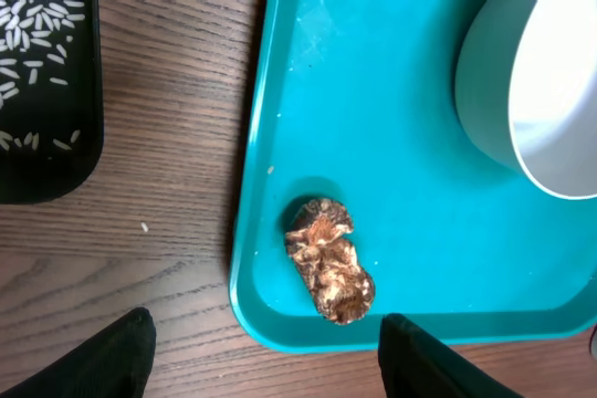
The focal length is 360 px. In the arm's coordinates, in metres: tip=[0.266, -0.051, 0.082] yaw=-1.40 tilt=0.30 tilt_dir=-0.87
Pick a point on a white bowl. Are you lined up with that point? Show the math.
White bowl: at (538, 67)
Spot straight below the gripper: (218, 214)
Error right in the picture ~ 0.175 m
Error up in the picture ~ 0.073 m
Picture right, in the arm's axes = (cos(yaw), sin(yaw)) = (cos(-1.40), sin(-1.40)) = (0.170, -0.985)
Picture up, in the arm's axes = (-sin(yaw), cos(yaw)) = (0.985, 0.170)
Move = error right * picture right + error up * picture up = 0.175 * (0.170, -0.985) + 0.073 * (0.985, 0.170) = (0.102, -0.160) m
Target = tip + move = (0.266, -0.051) + (0.102, -0.160) = (0.368, -0.211) m
Length of the move = sqrt(0.102**2 + (-0.160)**2) = 0.190 m
Lined up (within 0.02 m)? 0.190 >= 0.02, so no
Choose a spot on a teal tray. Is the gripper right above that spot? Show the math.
Teal tray: at (490, 255)
Spot straight below the gripper: (218, 214)
Error right in the picture ~ 0.182 m
Error up in the picture ~ -0.045 m
Picture right, in the arm's axes = (cos(yaw), sin(yaw)) = (cos(-1.40), sin(-1.40)) = (0.170, -0.985)
Picture up, in the arm's axes = (-sin(yaw), cos(yaw)) = (0.985, 0.170)
Move = error right * picture right + error up * picture up = 0.182 * (0.170, -0.985) + (-0.045) * (0.985, 0.170) = (-0.013, -0.187) m
Target = tip + move = (0.266, -0.051) + (-0.013, -0.187) = (0.253, -0.238) m
Length of the move = sqrt((-0.013)**2 + (-0.187)**2) = 0.187 m
Lined up (within 0.02 m)? 0.187 >= 0.02, so no
